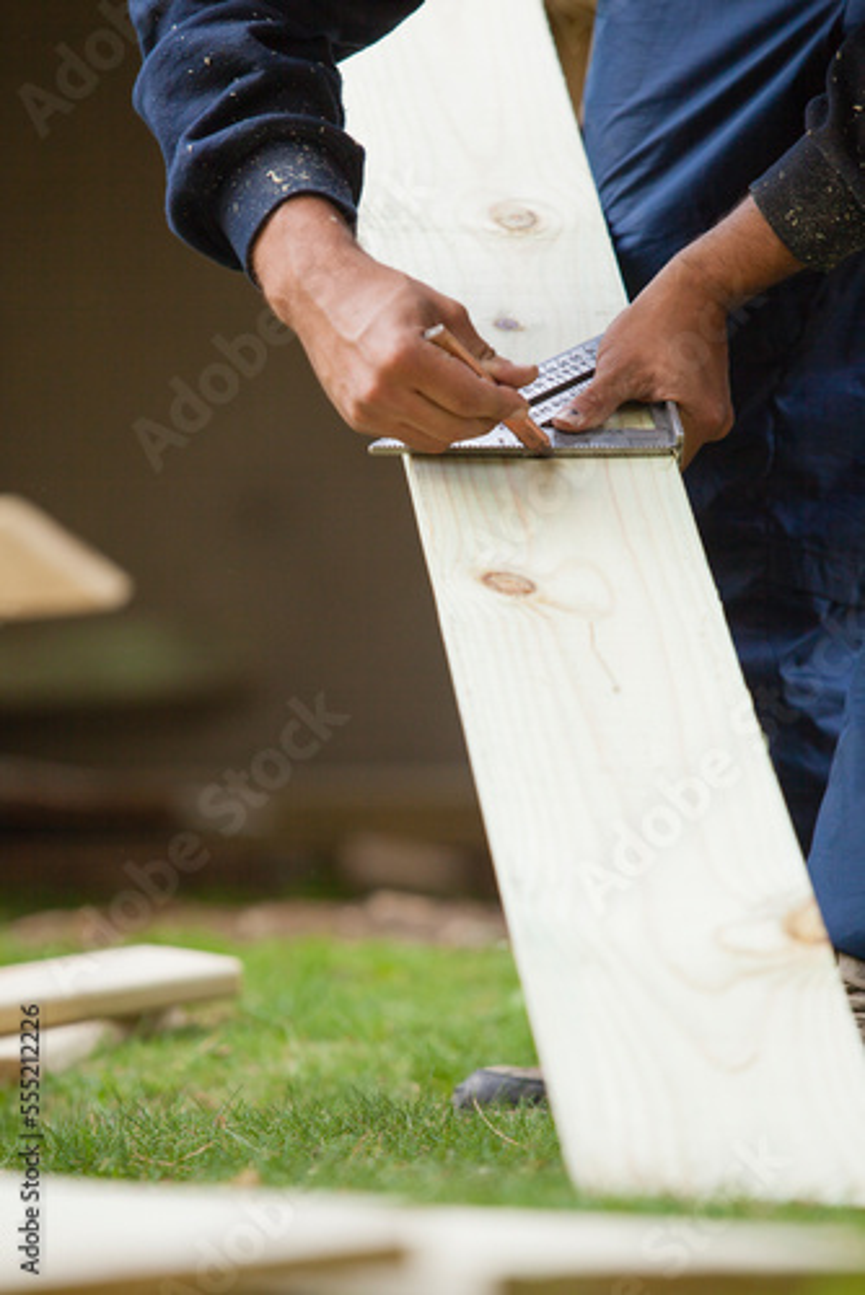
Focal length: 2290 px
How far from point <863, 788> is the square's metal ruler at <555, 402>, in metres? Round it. 0.3
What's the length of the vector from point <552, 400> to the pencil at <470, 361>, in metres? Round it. 0.1
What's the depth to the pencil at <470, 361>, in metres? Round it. 1.2
